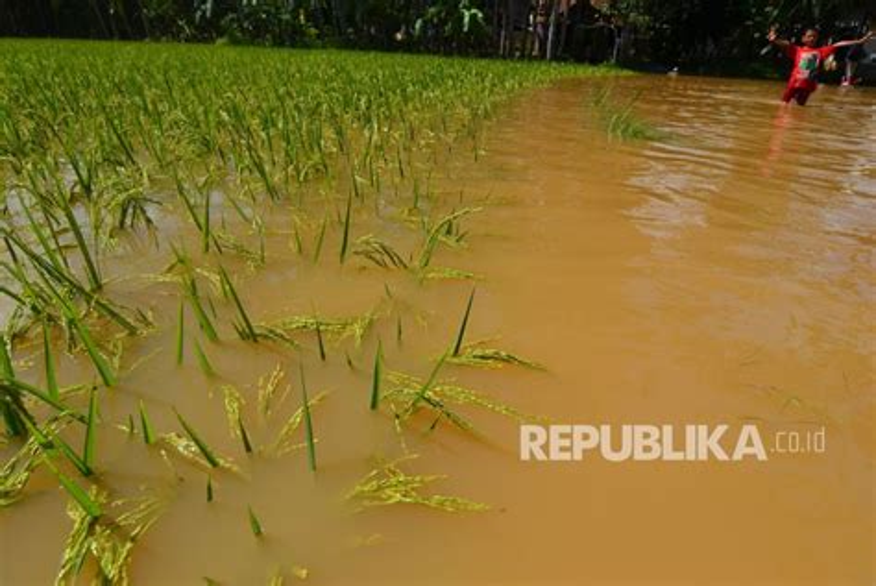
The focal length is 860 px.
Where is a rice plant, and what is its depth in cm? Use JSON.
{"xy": [405, 490], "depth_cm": 156.8}
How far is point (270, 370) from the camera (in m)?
1.910
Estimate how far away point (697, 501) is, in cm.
159.6
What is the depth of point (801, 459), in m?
1.697
